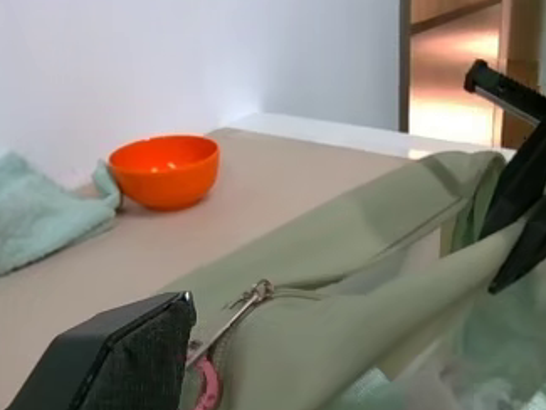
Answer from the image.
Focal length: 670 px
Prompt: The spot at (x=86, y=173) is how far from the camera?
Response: I'd say 0.771 m.

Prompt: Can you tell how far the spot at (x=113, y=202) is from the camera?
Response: 0.663 m, roughly.

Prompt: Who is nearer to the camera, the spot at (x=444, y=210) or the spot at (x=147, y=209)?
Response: The spot at (x=444, y=210) is nearer the lens.

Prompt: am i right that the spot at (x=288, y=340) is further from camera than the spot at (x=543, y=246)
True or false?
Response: False.

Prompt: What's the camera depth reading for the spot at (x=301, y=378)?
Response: 0.172 m, roughly.

